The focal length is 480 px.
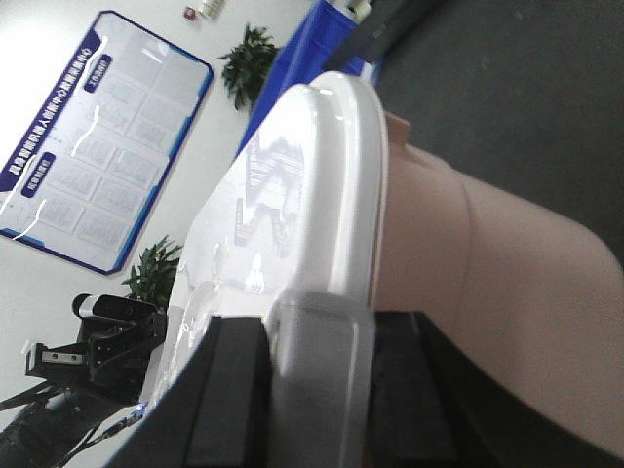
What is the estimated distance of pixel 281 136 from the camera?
157 millimetres

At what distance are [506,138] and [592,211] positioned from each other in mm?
144

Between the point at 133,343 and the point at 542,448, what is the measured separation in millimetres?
404

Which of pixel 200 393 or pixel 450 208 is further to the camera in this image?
pixel 450 208

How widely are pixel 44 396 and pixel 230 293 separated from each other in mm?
395

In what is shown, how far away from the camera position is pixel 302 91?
0.498 ft

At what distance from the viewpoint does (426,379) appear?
83 millimetres

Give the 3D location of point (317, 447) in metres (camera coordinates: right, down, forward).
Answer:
(0.001, 0.043, 0.091)

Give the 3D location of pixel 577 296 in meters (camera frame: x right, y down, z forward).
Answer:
(0.085, 0.025, 0.156)

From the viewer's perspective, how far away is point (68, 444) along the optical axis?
1.522ft

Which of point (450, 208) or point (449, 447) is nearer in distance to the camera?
point (449, 447)

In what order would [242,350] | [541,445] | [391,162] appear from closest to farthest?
[541,445] < [242,350] < [391,162]

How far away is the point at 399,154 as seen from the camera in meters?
0.13

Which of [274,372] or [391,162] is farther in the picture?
[391,162]

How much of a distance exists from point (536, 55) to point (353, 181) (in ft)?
1.34

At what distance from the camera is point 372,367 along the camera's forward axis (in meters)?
0.09

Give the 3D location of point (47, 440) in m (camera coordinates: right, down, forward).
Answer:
(-0.248, 0.209, 0.455)

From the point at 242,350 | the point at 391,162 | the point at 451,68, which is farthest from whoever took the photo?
the point at 451,68

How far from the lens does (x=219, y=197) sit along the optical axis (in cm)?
24.1

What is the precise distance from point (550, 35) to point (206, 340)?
45.6 cm

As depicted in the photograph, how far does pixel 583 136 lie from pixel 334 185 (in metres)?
0.31

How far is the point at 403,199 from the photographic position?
12.7 centimetres

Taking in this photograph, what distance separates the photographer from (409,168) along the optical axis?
0.13m
